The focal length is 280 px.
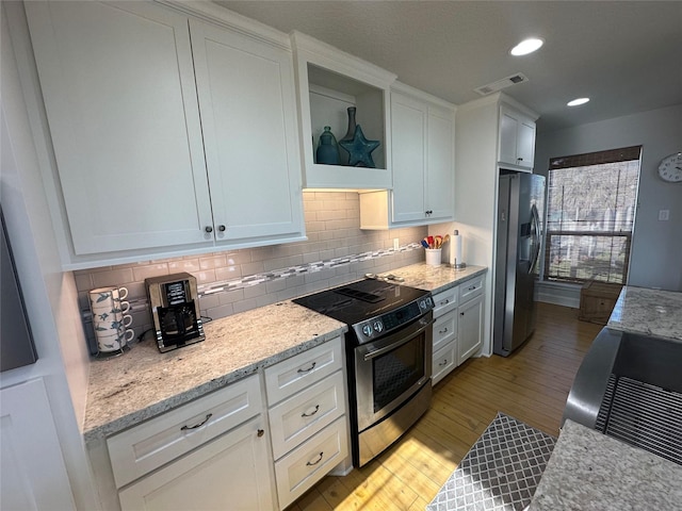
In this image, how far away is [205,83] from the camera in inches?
48.4

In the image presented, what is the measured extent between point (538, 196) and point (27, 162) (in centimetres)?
349

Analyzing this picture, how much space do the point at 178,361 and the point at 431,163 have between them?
2291 mm

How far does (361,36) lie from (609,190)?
12.4 feet

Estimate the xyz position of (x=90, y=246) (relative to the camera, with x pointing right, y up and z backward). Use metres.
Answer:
(-0.93, 0.03, -1.03)

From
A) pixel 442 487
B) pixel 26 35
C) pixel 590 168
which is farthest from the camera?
pixel 590 168

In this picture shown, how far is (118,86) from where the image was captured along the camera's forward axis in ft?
3.42

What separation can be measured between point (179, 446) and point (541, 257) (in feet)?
15.4

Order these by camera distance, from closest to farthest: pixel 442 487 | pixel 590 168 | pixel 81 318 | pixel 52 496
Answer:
pixel 52 496
pixel 81 318
pixel 442 487
pixel 590 168

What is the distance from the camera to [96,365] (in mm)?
1169

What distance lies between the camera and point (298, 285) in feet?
6.55

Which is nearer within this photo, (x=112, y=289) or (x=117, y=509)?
(x=117, y=509)

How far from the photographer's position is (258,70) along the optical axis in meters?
1.38

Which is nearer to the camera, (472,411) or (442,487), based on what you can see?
(442,487)

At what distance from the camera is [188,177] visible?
1215 millimetres

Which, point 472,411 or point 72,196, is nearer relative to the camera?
point 72,196

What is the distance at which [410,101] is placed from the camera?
2162mm

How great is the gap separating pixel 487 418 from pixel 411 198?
5.66 ft

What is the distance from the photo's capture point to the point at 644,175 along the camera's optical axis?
3172mm

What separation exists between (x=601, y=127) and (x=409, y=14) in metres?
3.52

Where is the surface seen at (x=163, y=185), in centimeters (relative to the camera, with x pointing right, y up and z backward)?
(-74, 29, -116)

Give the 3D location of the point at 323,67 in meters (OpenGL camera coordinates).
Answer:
(-0.10, 1.08, -1.60)

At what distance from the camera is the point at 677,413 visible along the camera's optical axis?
0.97 meters
